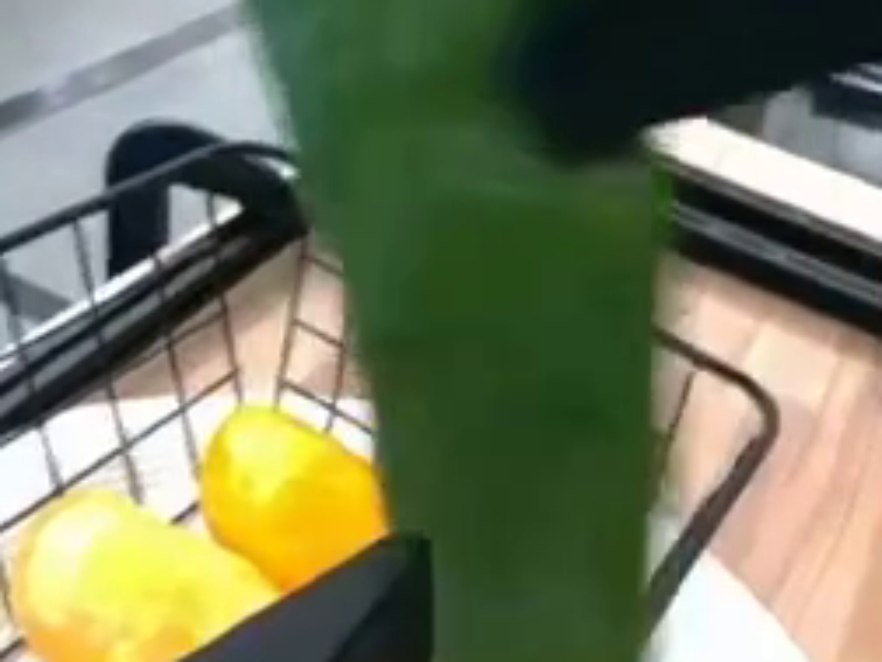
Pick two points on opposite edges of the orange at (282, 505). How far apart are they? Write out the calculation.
Physical size ≈ 5.2 cm
Endpoints: (245, 556), (333, 438)
Apparent size = √((333 - 245)² + (556 - 438)²) = 147 px
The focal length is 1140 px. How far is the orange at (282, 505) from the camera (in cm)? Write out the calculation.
Distance from the camera = focal length × physical size / apparent size = 1140 × 5.2 / 147 = 40.3 cm
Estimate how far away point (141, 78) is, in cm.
251.5
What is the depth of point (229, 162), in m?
0.56
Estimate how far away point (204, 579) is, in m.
0.35
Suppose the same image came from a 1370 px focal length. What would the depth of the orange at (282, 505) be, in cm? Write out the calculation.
Distance from the camera = focal length × physical size / apparent size = 1370 × 5.2 / 147 = 48.5 cm
